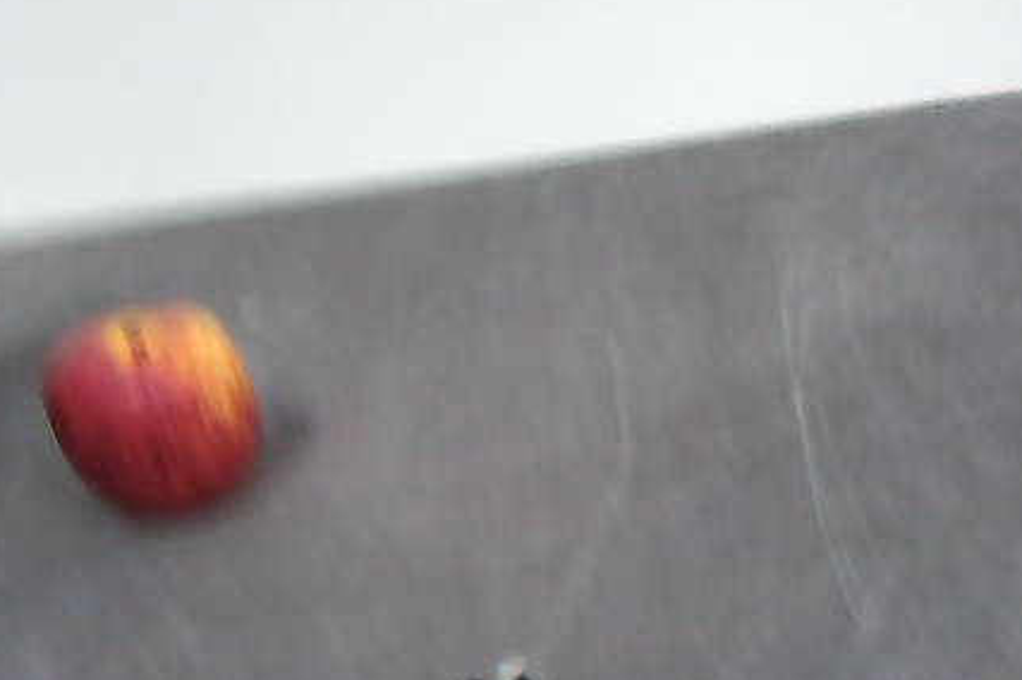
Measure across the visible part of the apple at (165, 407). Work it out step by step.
Real size ≈ 7.3 cm
Edges: (61, 443), (251, 379)
Size in the image = sqrt((251 - 61)^2 + (443 - 379)^2) = 200 px
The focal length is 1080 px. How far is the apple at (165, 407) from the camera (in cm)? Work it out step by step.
Depth = focal length * real size / size in the image = 1080 * 7.3 / 200 = 39.4 cm
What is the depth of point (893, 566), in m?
0.346
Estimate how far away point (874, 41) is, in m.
0.693
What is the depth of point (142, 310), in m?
0.612
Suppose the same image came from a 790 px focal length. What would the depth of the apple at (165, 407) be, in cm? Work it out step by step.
Depth = focal length * real size / size in the image = 790 * 7.3 / 200 = 28.8 cm
